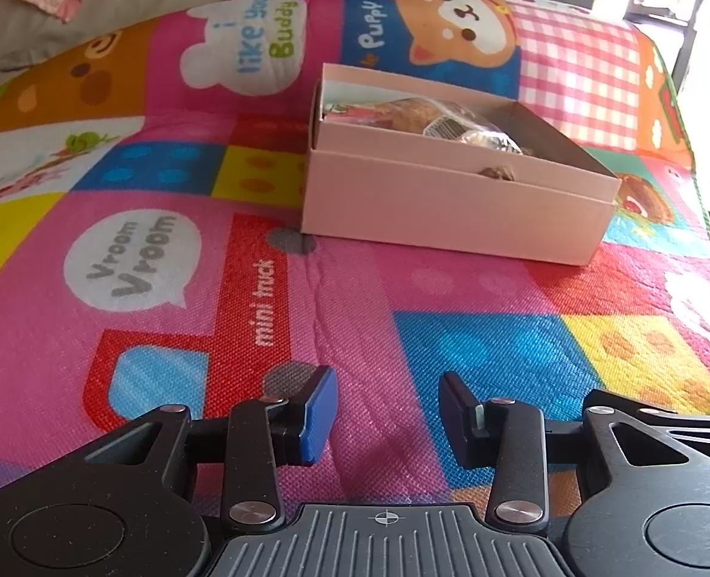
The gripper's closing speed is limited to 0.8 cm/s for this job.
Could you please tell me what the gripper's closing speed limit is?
The gripper's closing speed limit is 0.8 cm/s.
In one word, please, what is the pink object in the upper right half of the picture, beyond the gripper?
Box
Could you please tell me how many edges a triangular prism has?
A triangular prism has nine edges.
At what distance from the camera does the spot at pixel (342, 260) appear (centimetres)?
23.8
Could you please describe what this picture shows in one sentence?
A dark two-fingered gripper faces an open pink box holding plastic-wrapped contents, on a colourful cartoon-patterned cloth or mat.
